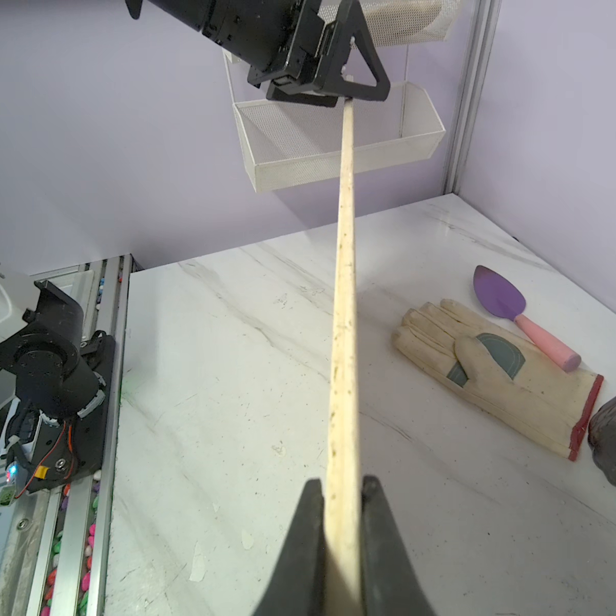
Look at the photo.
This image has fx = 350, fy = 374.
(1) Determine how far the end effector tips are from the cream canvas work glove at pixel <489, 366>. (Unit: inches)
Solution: about 15.8 inches
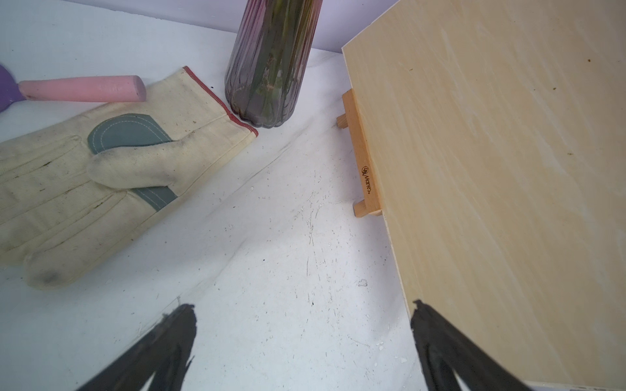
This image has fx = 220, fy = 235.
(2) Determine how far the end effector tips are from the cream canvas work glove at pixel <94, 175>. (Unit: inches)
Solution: about 9.4 inches
